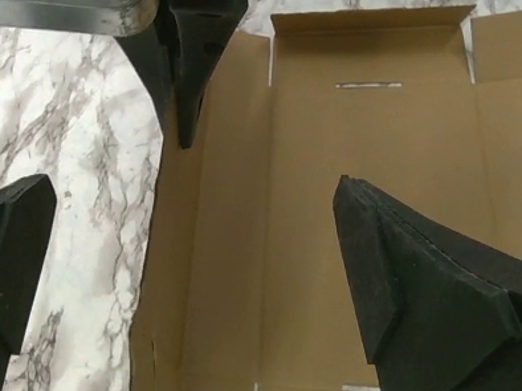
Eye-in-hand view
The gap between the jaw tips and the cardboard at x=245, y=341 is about 28.7 cm.
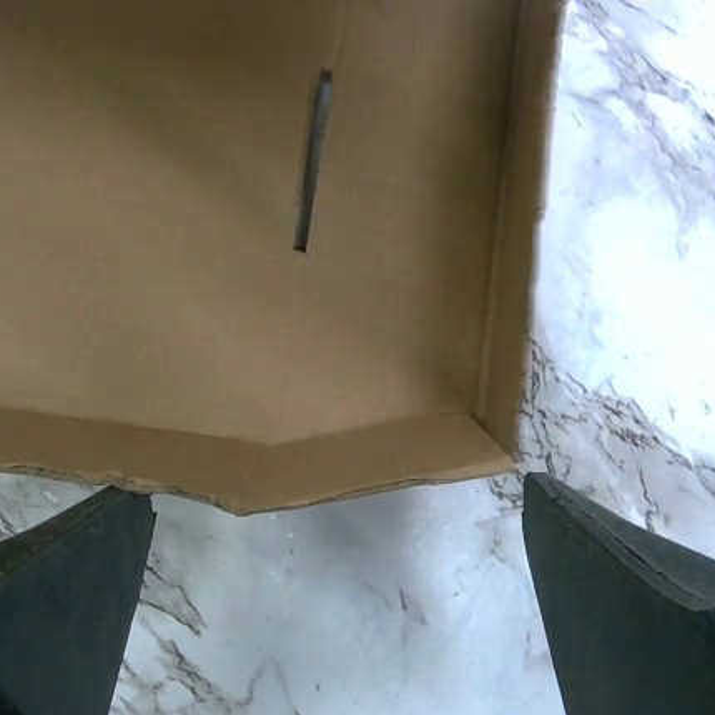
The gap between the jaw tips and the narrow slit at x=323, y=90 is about 14.0 cm.
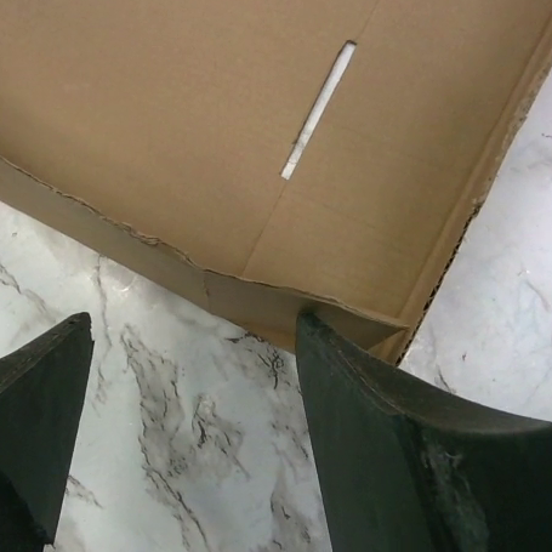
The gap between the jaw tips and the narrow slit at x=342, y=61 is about 12.2 cm.
